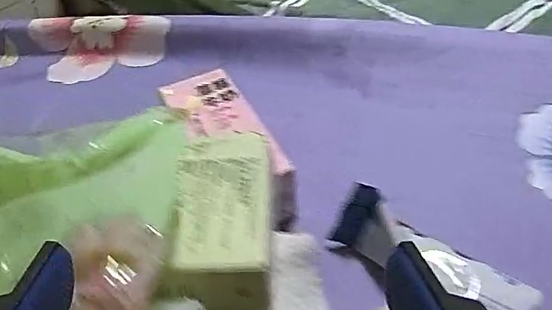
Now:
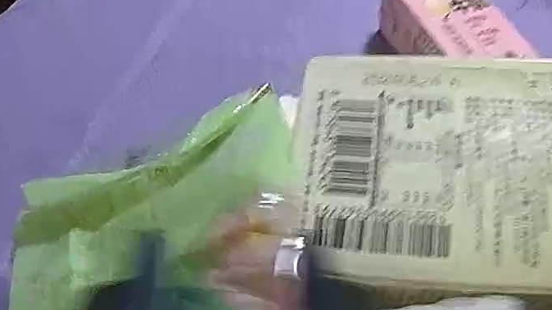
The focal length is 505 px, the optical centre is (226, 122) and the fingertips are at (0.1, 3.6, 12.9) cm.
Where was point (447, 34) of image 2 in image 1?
[195, 124]
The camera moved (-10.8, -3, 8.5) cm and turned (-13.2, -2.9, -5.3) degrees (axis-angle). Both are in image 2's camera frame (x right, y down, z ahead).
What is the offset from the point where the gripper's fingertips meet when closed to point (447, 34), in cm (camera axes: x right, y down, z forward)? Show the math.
Same point in image 1: (195, 124)
Lens distortion: too large to triangulate
Estimated depth: about 22.3 cm
Right of the camera: about 10.6 cm
Down from the camera: about -4.2 cm
Offset = (right, down, depth) - fingertips = (10.6, -4.2, 22.3) - (0.1, 3.6, 12.9) = (10.5, -7.8, 9.4) cm
Between the fingers? no
